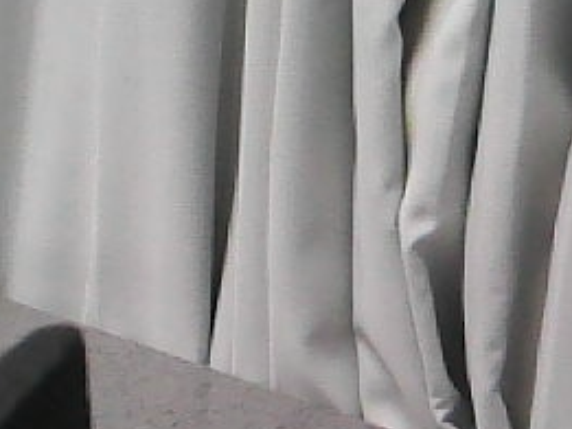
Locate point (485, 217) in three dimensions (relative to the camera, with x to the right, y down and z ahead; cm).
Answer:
(11.2, 0.3, 59.9)

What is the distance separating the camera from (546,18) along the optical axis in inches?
22.14

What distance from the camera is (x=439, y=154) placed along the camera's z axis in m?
0.600

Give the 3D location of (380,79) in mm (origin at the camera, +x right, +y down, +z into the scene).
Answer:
(54, -77, 613)

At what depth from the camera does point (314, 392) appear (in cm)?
70.9

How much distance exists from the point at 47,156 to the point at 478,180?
0.366m

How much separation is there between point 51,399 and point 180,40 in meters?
0.630

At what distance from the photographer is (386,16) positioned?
602mm

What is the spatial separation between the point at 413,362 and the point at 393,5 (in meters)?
0.218

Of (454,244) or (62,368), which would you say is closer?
(62,368)

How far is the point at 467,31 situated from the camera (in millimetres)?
579

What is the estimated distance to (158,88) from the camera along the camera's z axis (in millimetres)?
729

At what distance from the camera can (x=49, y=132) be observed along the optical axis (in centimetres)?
82.5

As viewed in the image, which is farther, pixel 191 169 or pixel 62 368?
pixel 191 169

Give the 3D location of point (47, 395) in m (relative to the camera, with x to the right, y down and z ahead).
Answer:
(-0.021, 0.016, 0.102)

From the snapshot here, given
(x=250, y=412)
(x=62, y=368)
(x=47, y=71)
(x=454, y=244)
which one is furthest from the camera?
(x=47, y=71)

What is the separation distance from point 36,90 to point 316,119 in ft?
0.887

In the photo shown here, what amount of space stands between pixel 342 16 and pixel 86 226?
10.79 inches

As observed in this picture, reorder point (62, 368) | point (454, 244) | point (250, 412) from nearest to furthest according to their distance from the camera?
point (62, 368)
point (454, 244)
point (250, 412)

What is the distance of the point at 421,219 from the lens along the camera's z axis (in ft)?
2.006

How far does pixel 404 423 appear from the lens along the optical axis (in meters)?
0.679

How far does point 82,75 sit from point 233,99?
12.3 centimetres

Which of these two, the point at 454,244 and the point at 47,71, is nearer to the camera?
the point at 454,244
